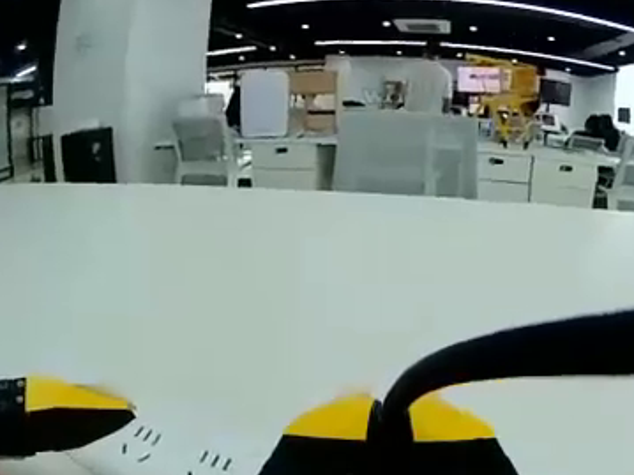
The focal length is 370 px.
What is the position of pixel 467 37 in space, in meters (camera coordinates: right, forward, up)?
(2.015, 4.398, 2.828)

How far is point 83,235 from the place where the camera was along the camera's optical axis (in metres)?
0.486

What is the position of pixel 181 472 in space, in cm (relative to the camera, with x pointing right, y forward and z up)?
(-7.1, 14.6, -11.2)

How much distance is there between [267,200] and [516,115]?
76.72 inches

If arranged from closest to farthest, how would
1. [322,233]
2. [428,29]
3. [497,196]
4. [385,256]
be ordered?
[385,256]
[322,233]
[497,196]
[428,29]

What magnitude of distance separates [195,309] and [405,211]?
0.388m

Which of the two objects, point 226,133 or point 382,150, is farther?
point 226,133

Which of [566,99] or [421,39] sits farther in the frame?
[421,39]

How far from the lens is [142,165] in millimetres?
2471

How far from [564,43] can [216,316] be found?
5.851 meters

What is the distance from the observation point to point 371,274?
36.0cm

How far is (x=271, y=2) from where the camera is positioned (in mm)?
4301

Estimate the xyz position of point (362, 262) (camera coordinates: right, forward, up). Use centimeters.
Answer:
(4.7, 38.7, -2.6)

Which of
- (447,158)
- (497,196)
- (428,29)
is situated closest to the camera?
(447,158)

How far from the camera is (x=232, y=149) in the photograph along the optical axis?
2.135 metres

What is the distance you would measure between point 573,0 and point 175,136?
4.740m

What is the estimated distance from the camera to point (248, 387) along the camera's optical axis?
0.210m

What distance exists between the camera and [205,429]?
17.5 centimetres

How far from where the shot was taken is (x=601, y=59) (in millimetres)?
3838

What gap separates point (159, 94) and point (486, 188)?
2.374 m

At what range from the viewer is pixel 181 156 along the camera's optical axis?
2.280m

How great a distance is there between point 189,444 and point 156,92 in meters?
2.839

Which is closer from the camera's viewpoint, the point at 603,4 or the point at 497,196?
the point at 497,196
